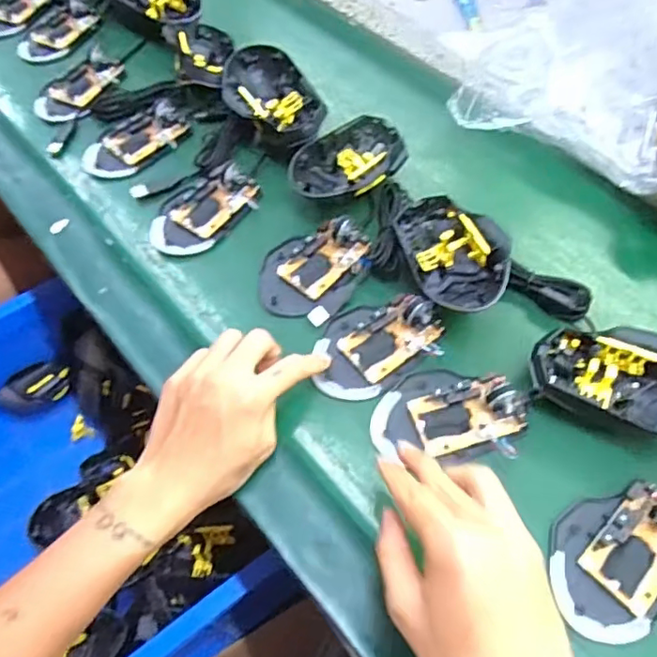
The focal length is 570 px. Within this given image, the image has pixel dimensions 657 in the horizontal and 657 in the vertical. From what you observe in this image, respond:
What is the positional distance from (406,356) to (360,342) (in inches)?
1.49

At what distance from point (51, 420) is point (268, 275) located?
448 mm

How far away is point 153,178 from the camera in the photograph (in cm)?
55.4

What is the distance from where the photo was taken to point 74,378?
2.444 ft

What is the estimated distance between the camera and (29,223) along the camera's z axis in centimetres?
51.4

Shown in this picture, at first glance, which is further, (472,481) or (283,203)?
(283,203)

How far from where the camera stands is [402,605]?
0.293 m

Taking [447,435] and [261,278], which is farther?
[261,278]

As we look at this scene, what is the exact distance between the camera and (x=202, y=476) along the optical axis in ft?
1.203

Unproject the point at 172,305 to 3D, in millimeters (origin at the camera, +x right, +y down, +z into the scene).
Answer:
(-133, -20, 484)

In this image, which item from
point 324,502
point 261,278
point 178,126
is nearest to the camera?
point 324,502

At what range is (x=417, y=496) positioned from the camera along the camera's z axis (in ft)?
1.041

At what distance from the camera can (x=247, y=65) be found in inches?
22.21

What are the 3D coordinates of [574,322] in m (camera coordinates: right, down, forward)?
(0.198, -0.005, 0.458)

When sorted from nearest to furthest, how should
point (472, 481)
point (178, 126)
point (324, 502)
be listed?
1. point (472, 481)
2. point (324, 502)
3. point (178, 126)

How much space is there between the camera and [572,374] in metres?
0.427

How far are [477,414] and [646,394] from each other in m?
0.123

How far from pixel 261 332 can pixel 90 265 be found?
0.191 meters

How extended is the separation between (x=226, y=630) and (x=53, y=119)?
1.898 ft

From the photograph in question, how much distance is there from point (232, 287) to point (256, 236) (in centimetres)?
5.5

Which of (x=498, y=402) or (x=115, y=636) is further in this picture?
(x=115, y=636)

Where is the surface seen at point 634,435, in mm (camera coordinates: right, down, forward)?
(230, 81, 428)

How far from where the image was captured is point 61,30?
67.2 cm
